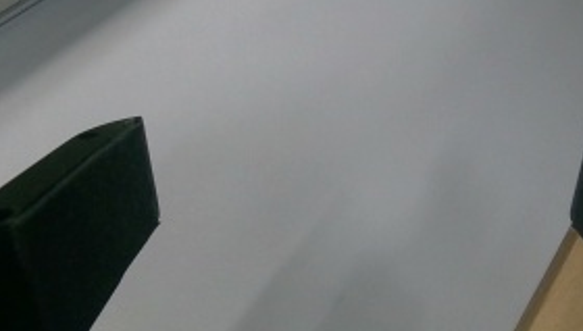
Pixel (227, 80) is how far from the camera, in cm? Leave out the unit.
18.8

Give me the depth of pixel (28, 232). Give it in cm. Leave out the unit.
6.6

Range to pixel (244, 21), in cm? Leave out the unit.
20.5

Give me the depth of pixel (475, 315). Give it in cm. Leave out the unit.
12.9

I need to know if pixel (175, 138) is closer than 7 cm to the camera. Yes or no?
No

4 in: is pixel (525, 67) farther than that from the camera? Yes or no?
Yes

